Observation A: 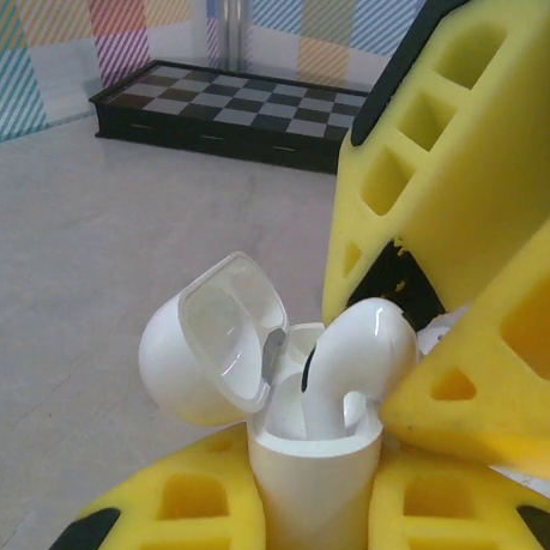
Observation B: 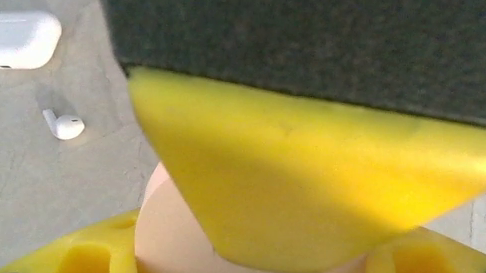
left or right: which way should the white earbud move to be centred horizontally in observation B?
Right.
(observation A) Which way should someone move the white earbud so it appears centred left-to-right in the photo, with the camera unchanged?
Left.
